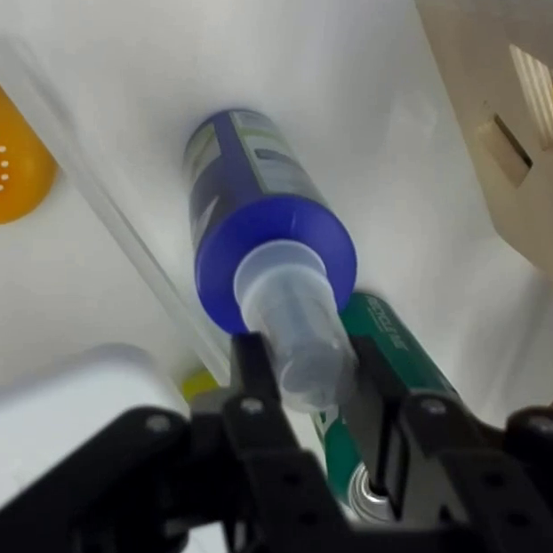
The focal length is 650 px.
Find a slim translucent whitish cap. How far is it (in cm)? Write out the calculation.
Pixel: (283, 291)
Opposite edges: (266, 336), (338, 312)
Apparent size = sqrt((338 - 266)^2 + (336 - 312)^2) = 76 px
True size: about 2.0 cm
Distance = focal length * true size / apparent size = 650 * 2.0 / 76 = 17.1 cm
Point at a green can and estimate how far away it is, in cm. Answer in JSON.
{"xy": [370, 319], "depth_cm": 32.3}
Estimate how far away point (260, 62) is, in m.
0.30
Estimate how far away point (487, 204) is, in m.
0.34
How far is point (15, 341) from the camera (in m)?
0.36
